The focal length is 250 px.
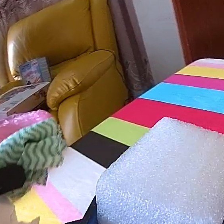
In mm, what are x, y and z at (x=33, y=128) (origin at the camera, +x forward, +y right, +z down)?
(180, -59, 11)

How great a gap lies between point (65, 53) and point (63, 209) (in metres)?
1.383

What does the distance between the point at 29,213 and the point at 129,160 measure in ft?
0.737

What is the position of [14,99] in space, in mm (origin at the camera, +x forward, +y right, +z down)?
(1178, -498, -72)

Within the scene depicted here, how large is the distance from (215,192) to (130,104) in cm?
35.1

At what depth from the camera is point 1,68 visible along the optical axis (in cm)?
175.8

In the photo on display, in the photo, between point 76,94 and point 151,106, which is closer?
point 151,106

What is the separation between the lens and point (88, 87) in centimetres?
107.4

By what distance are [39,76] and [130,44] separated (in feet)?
2.220

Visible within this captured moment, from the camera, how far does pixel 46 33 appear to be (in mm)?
1514

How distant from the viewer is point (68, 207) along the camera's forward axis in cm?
25.5

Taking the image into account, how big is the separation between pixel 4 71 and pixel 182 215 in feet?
6.415

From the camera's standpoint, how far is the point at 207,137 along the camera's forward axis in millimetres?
119

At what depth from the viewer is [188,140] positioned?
0.115 metres

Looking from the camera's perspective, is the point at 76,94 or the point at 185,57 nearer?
the point at 185,57

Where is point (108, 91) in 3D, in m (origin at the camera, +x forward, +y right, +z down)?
(1.295, -0.020, -0.108)

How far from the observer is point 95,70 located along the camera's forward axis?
44.65 inches

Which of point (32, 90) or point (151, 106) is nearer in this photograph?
point (151, 106)

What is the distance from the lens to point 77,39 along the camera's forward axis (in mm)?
1485

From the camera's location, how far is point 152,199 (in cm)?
7.7

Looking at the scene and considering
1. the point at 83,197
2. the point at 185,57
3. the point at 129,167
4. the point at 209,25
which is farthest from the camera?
the point at 185,57

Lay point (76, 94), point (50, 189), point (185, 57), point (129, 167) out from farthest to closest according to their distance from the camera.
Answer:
point (76, 94) → point (185, 57) → point (50, 189) → point (129, 167)

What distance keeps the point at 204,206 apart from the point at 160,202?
0.050 feet
